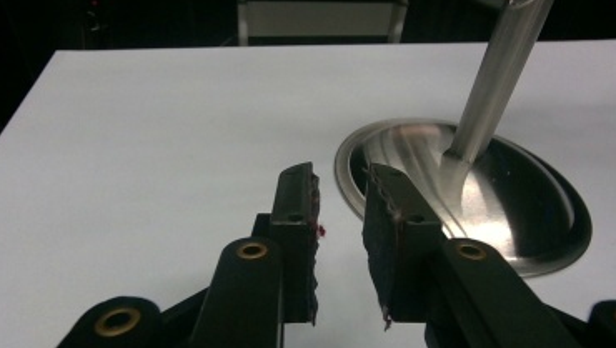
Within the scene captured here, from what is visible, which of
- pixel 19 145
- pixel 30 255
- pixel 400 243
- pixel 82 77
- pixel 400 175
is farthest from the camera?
pixel 82 77

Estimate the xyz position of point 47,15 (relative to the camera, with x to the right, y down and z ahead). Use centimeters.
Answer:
(-82.4, -50.1, 114.5)

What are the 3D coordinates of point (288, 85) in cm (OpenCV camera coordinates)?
(-1.7, -7.7, 31.8)

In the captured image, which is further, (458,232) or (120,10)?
(120,10)

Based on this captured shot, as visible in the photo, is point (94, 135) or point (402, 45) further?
point (402, 45)

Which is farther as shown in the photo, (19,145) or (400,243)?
(19,145)

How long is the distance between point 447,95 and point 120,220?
280 mm

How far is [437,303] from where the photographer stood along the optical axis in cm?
7.1

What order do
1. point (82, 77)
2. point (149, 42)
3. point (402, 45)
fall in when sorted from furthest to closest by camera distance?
point (149, 42)
point (402, 45)
point (82, 77)

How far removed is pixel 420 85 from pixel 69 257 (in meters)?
0.304

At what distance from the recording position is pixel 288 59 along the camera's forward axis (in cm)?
36.9

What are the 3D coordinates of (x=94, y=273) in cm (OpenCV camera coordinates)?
(-9.0, 4.2, 15.0)

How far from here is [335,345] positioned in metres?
0.133

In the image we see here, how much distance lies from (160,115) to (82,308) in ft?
0.509

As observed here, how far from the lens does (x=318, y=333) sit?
0.448 ft

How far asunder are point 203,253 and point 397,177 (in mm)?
104

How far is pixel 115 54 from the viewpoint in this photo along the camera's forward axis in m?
0.345

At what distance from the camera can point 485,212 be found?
0.194 metres

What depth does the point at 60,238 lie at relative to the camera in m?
0.163

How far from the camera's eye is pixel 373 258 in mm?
91

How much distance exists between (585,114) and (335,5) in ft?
4.746

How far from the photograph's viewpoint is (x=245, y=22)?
1.511 meters

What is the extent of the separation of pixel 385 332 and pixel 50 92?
29.1cm
